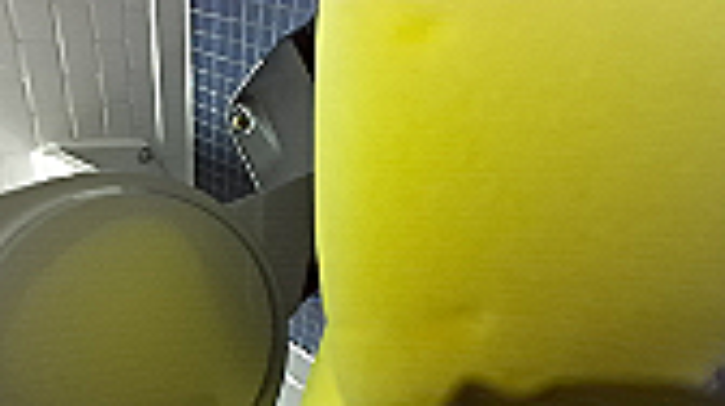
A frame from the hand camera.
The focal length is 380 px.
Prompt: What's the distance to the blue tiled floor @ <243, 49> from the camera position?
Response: 100.1 centimetres

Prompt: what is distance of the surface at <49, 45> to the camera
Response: 85.8 centimetres

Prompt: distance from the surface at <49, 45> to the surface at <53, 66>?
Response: 4.7 centimetres

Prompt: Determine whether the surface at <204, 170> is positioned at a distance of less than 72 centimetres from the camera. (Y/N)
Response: N

